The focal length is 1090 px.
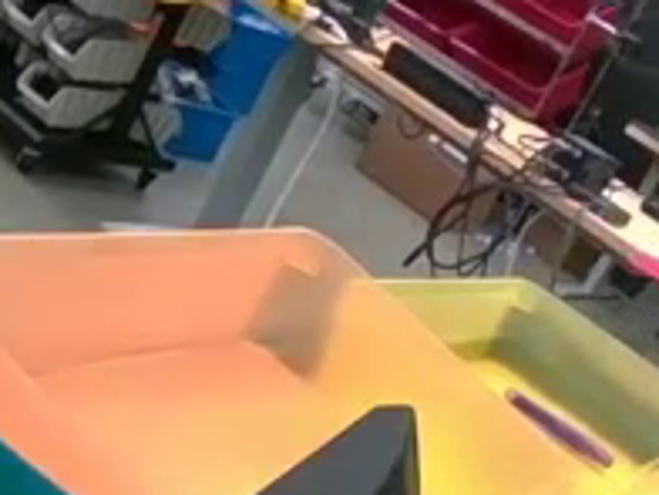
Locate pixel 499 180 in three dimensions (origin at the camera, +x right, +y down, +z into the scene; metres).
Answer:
(0.350, -0.137, 2.207)

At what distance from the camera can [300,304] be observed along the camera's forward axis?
584 mm

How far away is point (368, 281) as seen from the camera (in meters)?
0.57

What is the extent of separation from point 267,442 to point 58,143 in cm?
281.8

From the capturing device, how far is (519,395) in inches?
29.72

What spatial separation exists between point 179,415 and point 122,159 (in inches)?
117.80

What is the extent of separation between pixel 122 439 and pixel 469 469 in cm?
16.9

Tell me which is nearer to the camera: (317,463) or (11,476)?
(317,463)

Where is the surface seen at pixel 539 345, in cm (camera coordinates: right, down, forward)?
(15.9, 7.3, 80.6)

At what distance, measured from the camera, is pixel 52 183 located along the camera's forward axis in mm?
3192

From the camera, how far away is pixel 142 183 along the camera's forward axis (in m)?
3.53

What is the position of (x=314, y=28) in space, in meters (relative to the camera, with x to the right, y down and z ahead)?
(-0.025, -0.494, 2.520)

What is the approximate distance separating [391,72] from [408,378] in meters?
1.94

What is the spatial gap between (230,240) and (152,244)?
51mm

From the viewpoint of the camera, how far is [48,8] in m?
3.22

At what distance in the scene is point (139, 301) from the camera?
501mm

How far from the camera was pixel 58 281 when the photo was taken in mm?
449

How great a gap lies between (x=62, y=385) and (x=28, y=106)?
2.83 meters

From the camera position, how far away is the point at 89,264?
0.46 m
